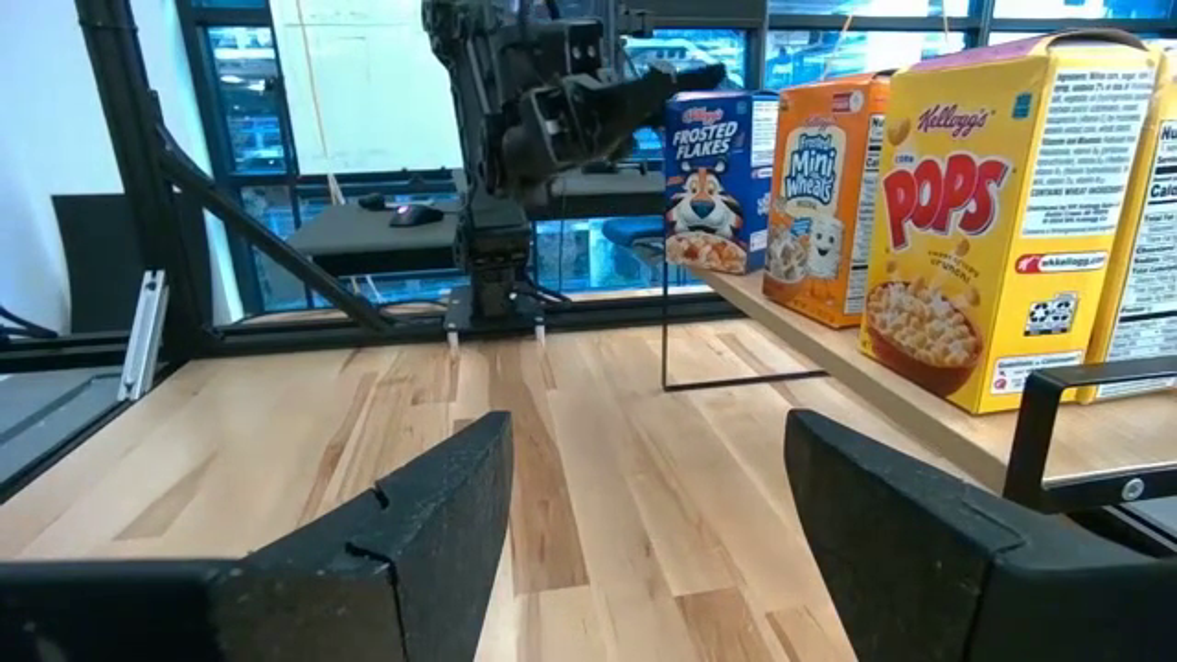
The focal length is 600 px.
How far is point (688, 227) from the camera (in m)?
0.445
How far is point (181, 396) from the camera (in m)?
0.603
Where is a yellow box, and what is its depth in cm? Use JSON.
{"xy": [1133, 333], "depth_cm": 19.7}
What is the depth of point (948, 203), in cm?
21.7
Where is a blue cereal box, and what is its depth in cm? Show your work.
Position in the image: (721, 122)
Opposite edges: (714, 268), (722, 92)
Size in the image = √((722 - 714)² + (268 - 92)²) = 176 px
True size ≈ 12.3 cm
Depth = focal length · true size / size in the image = 600 · 12.3 / 176 = 41.9 cm
